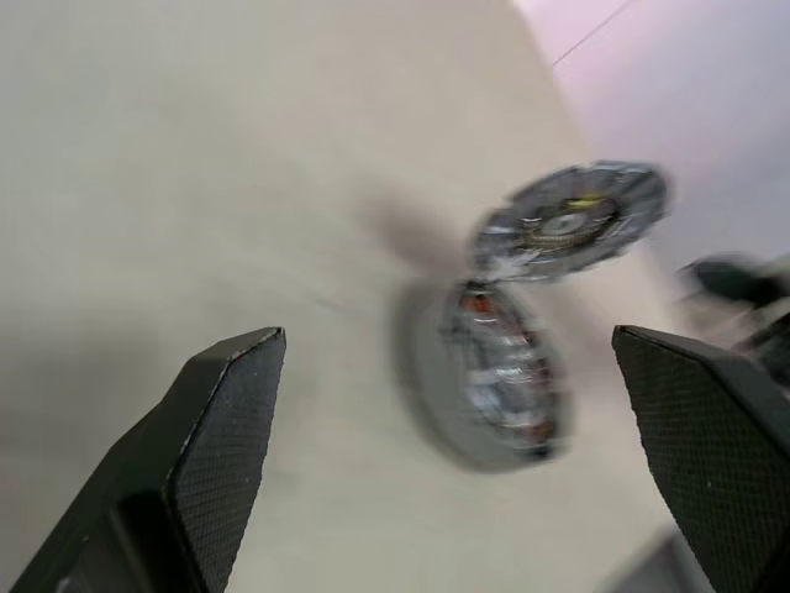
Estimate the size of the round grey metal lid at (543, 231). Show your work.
Real size ~ 8.9 cm
Endpoints: (471, 262), (664, 180)
Size in pixels = sqrt((664 - 471)**2 + (262 - 180)**2) = 210 px
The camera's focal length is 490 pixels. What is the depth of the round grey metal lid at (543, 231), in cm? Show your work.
Distance = focal length * real size / size in pixels = 490 * 8.9 / 210 = 20.8 cm
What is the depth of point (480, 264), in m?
0.235
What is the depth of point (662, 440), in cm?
8.5
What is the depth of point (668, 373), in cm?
8.3
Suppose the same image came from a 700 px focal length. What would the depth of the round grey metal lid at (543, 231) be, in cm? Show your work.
Distance = focal length * real size / size in pixels = 700 * 8.9 / 210 = 29.7 cm
